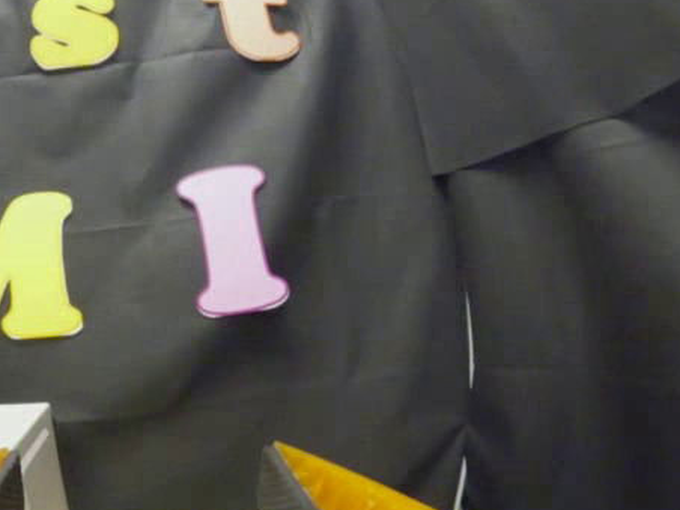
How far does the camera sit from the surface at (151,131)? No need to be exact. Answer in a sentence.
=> The estimated depth of the surface at (151,131) from the camera is 0.80 meters.
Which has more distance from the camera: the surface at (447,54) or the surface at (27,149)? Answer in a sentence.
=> Of the surface at (27,149) and the surface at (447,54), the camera is farther from the surface at (447,54).
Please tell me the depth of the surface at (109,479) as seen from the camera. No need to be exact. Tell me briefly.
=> The scene depth at the surface at (109,479) is 0.67 meters.
